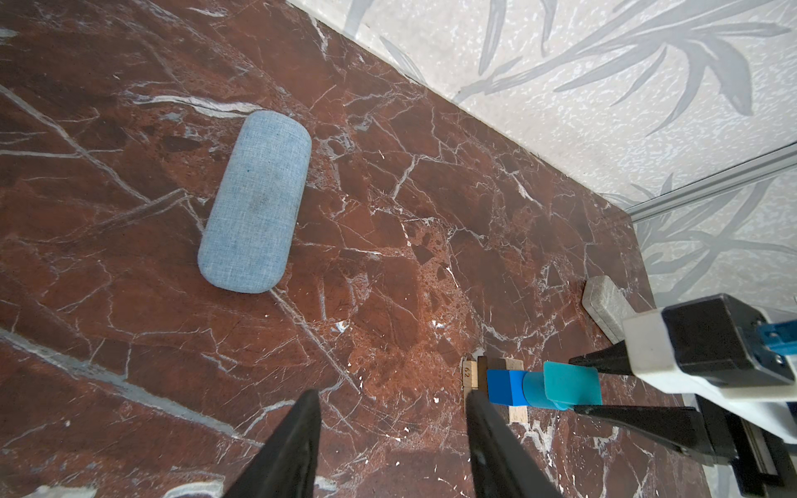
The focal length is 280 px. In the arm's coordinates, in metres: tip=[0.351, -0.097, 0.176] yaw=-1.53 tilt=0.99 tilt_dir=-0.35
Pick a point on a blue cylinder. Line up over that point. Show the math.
Blue cylinder: pixel (534, 390)
Where the gripper would land: (290, 393)
Gap right in the picture ~ 0.202 m
Gap up in the picture ~ -0.001 m
Picture right, in the arm's axes = (cos(yaw), sin(yaw)) = (cos(-1.53), sin(-1.53)) = (0.041, -0.999)
Picture up, in the arm's axes = (-sin(yaw), cos(yaw)) = (0.999, 0.041)
Move = gap right * picture right + gap up * picture up = 0.202 * (0.041, -0.999) + (-0.001) * (0.999, 0.041) = (0.007, -0.202) m
Goal = tip + move = (0.351, -0.097) + (0.007, -0.202) = (0.358, -0.299) m
Distance to move = sqrt(0.007**2 + (-0.202)**2) = 0.202 m
Lined up before moving (within 0.02 m)? 0.202 >= 0.02, so no
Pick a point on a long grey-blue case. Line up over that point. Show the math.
Long grey-blue case: pixel (256, 202)
Where the gripper would land: (290, 393)
Gap right in the picture ~ -0.053 m
Gap up in the picture ~ 0.129 m
Picture right, in the arm's axes = (cos(yaw), sin(yaw)) = (cos(-1.53), sin(-1.53)) = (0.041, -0.999)
Picture up, in the arm's axes = (-sin(yaw), cos(yaw)) = (0.999, 0.041)
Move = gap right * picture right + gap up * picture up = -0.053 * (0.041, -0.999) + 0.129 * (0.999, 0.041) = (0.127, 0.058) m
Goal = tip + move = (0.351, -0.097) + (0.127, 0.058) = (0.478, -0.039) m
Distance to move = sqrt(0.127**2 + 0.058**2) = 0.140 m
Lined up before moving (within 0.02 m)? 0.140 >= 0.02, so no
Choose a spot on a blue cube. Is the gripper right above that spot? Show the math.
Blue cube: pixel (504, 386)
Where the gripper would land: (290, 393)
Gap right in the picture ~ 0.190 m
Gap up in the picture ~ 0.002 m
Picture right, in the arm's axes = (cos(yaw), sin(yaw)) = (cos(-1.53), sin(-1.53)) = (0.041, -0.999)
Picture up, in the arm's axes = (-sin(yaw), cos(yaw)) = (0.999, 0.041)
Move = gap right * picture right + gap up * picture up = 0.190 * (0.041, -0.999) + 0.002 * (0.999, 0.041) = (0.010, -0.190) m
Goal = tip + move = (0.351, -0.097) + (0.010, -0.190) = (0.361, -0.287) m
Distance to move = sqrt(0.010**2 + (-0.190)**2) = 0.190 m
Lined up (within 0.02 m)? 0.190 >= 0.02, so no
